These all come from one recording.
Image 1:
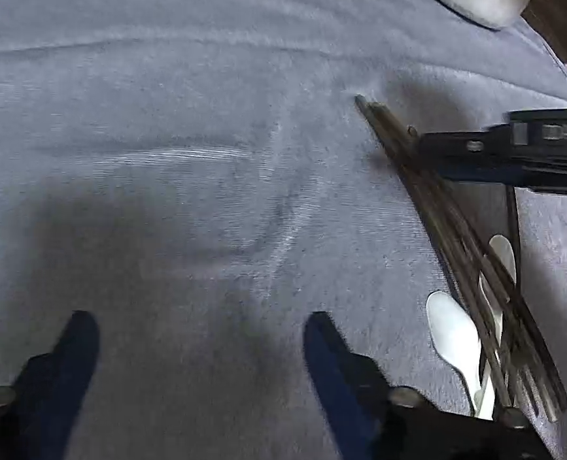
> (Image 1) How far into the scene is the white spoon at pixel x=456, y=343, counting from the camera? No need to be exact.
21 centimetres
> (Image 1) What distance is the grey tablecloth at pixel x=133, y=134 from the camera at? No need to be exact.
21 centimetres
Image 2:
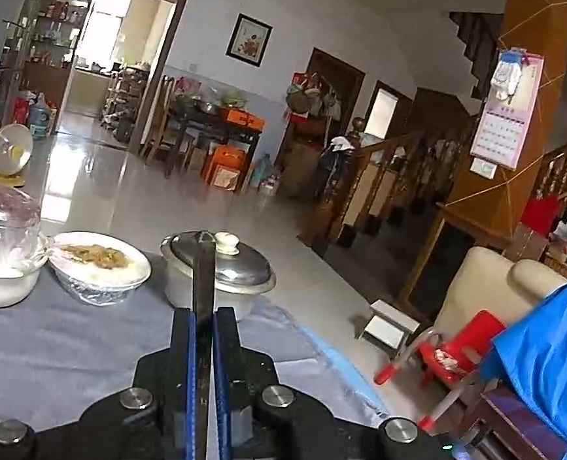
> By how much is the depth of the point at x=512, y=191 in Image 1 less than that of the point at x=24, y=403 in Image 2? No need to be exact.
7 centimetres
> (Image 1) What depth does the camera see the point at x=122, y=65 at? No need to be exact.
23 centimetres
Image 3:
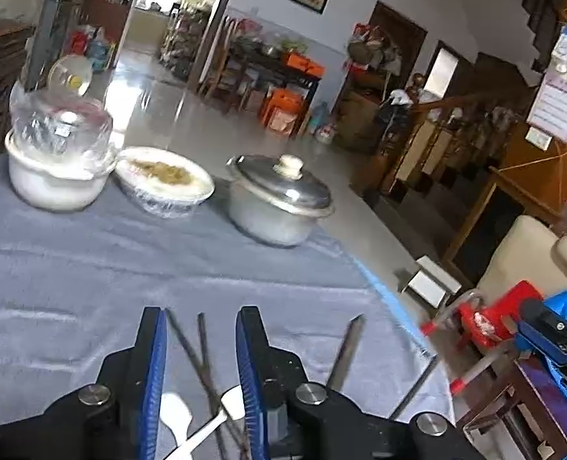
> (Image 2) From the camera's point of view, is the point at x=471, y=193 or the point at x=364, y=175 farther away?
the point at x=364, y=175
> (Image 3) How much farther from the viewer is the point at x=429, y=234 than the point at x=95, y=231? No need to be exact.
240 centimetres
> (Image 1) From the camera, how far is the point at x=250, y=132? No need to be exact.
23 centimetres
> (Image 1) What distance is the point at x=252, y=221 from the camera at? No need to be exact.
21 centimetres
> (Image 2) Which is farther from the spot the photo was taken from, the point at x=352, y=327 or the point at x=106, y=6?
the point at x=106, y=6
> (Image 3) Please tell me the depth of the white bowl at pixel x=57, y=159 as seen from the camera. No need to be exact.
48 centimetres
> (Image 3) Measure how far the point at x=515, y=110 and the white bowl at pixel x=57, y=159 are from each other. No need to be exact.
421 centimetres
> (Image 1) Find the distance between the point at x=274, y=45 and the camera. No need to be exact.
28 centimetres
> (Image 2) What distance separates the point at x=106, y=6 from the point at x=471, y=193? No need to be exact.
427 centimetres
